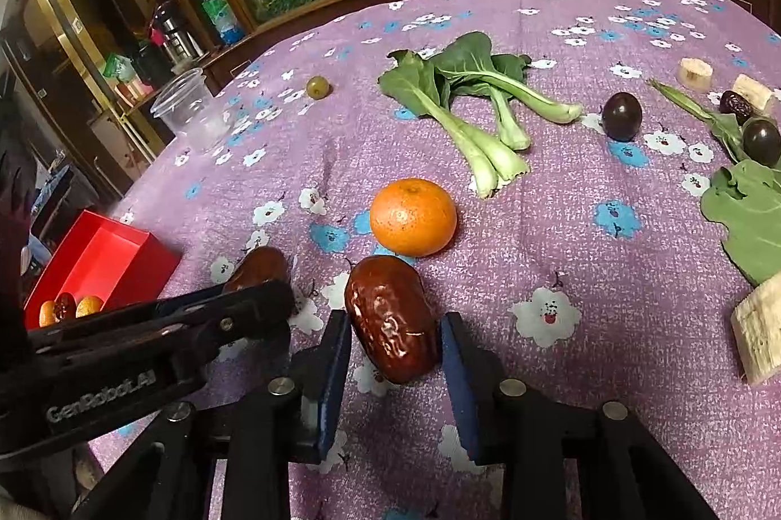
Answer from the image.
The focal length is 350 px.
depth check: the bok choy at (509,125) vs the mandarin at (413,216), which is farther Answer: The more distant is the bok choy.
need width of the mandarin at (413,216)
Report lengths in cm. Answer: Looks like 3.7 cm.
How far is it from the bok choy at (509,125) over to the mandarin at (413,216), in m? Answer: roughly 0.089 m
